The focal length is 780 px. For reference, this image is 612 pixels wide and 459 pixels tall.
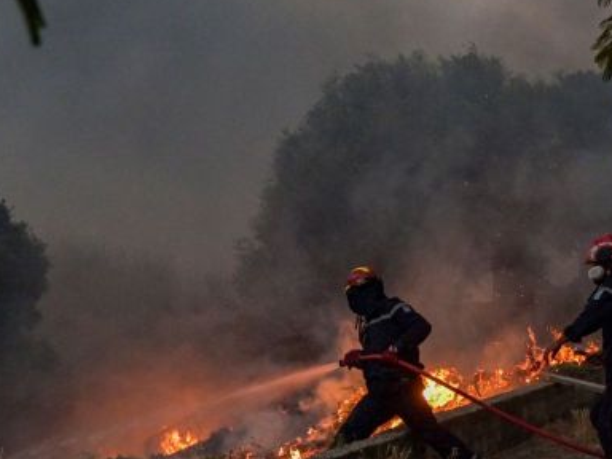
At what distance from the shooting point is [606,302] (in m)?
5.54

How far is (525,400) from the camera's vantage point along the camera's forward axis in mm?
8305

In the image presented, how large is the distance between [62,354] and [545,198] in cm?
1846

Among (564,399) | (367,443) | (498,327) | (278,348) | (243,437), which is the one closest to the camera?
(367,443)

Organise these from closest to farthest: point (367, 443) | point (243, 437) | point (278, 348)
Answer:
1. point (367, 443)
2. point (243, 437)
3. point (278, 348)

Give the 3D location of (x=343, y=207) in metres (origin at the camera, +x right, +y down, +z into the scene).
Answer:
(1.17, -0.67, 24.28)

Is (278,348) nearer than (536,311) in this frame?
No

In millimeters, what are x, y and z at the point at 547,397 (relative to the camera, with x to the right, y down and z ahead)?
(2713, 1888, 8775)

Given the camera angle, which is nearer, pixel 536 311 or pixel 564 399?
pixel 564 399

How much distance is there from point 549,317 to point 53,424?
48.1 feet

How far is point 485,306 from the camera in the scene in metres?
22.5

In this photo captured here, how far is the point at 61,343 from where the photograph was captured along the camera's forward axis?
31.2 meters

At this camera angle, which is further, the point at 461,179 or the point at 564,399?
the point at 461,179

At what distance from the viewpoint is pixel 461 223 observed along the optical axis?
2256 centimetres

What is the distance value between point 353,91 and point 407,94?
1782mm

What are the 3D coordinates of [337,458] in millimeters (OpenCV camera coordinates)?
(227, 1667, 5691)

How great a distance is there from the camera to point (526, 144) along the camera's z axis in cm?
2295

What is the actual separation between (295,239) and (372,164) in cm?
357

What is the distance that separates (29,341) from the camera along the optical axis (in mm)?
22694

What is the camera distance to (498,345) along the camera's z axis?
2050 cm

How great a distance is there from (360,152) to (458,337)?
21.5 ft

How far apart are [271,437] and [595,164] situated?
41.5 feet

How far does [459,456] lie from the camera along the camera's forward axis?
6162mm
